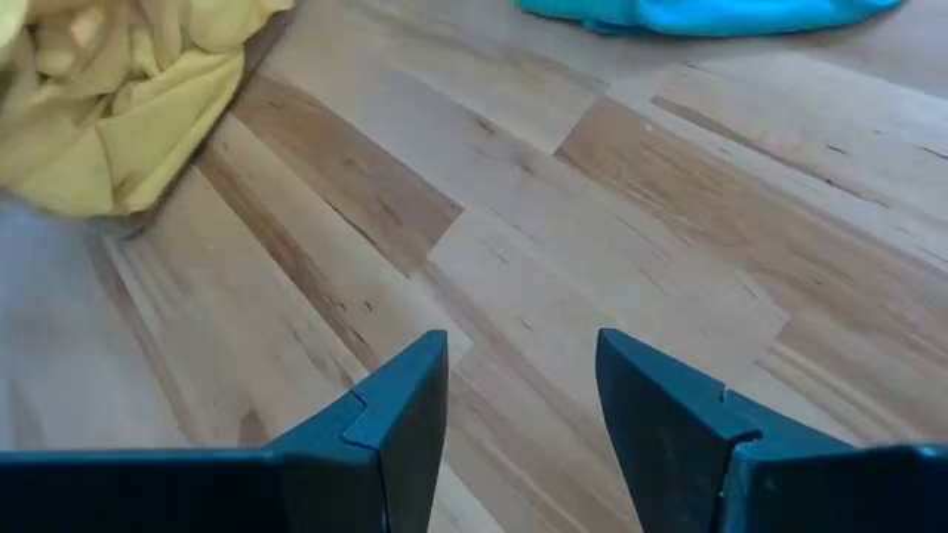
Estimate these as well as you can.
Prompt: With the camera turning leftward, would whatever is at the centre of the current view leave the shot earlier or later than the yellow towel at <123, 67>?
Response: earlier

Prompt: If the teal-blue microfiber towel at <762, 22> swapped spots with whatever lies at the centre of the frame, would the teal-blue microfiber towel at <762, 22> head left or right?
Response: left

